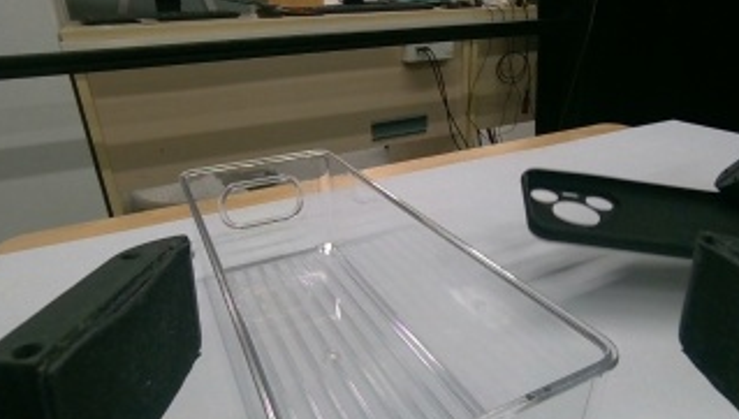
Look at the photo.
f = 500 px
Q: Tell me if the bin at pixel x=381, y=336 is nearer to the camera than 0.1 m. Answer yes or no.
A: No.
Q: Can you tell me which is farther away, pixel x=376, y=56 or pixel x=288, y=311?
A: pixel x=376, y=56
Q: what is distance between pixel x=659, y=128 and the bin at pixel x=381, y=336
Use m. Leave out the unit.
A: 0.557
Q: From this vantage point, how far off is pixel x=170, y=107 in m? Leave out the unit.
A: 1.376
Q: Find which of pixel x=399, y=387 and pixel x=659, y=128 lies farther from the camera.
A: pixel x=659, y=128
Q: I wonder if pixel x=385, y=265 is further away from the camera than pixel x=700, y=114. Answer yes or no.
A: No.
Q: For the log: distance between pixel x=385, y=265 and pixel x=288, y=311 in m? Leave out the unit.
A: 0.064
